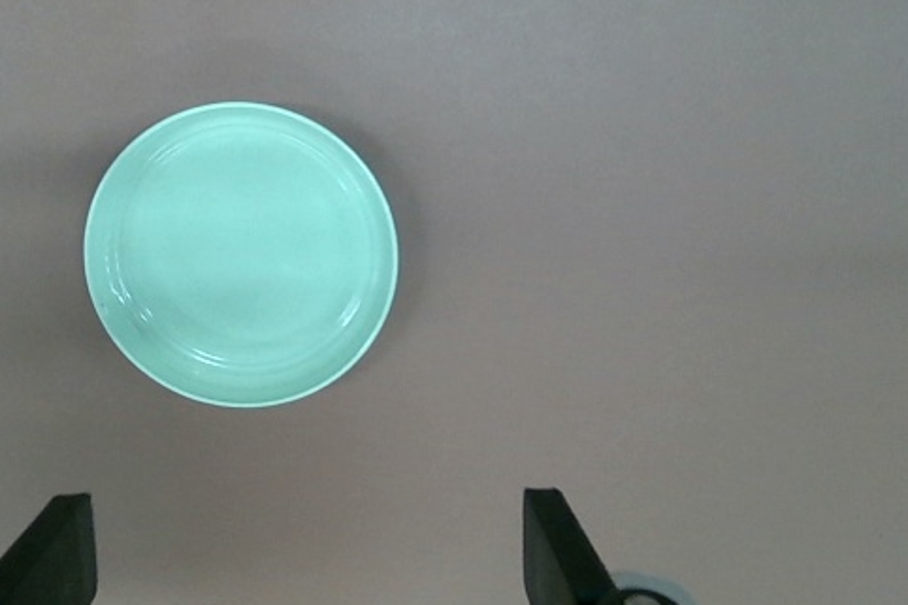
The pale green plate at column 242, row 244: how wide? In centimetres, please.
19.6 cm
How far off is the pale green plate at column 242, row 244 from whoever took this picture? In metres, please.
0.480 m
